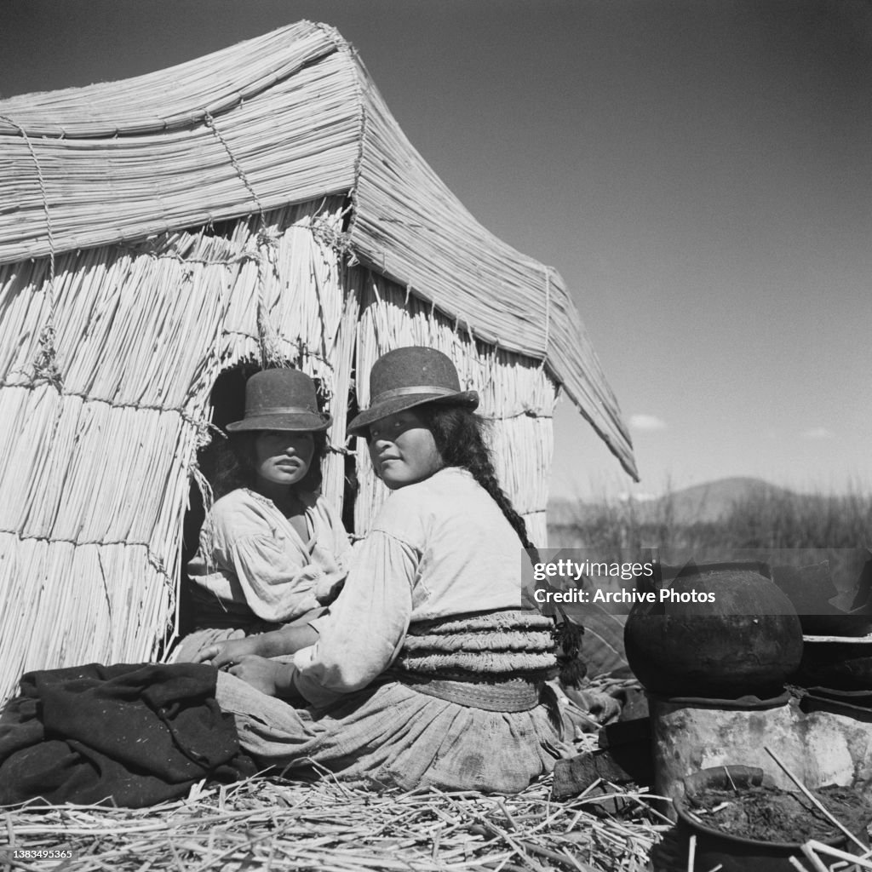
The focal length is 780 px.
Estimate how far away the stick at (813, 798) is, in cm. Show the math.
Opposite edges: (764, 750), (867, 852)
Physical size ~ 36.5 cm
Size in the image = sqrt((867 - 764)**2 + (852 - 750)**2) = 145 px
Distance from the camera = focal length * physical size / size in the image = 780 * 36.5 / 145 = 196.3 cm
